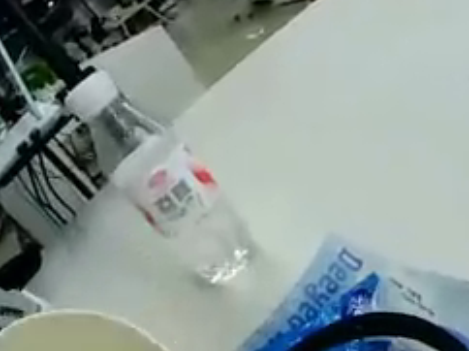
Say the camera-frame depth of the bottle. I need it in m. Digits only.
0.250
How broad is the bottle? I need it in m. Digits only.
0.047
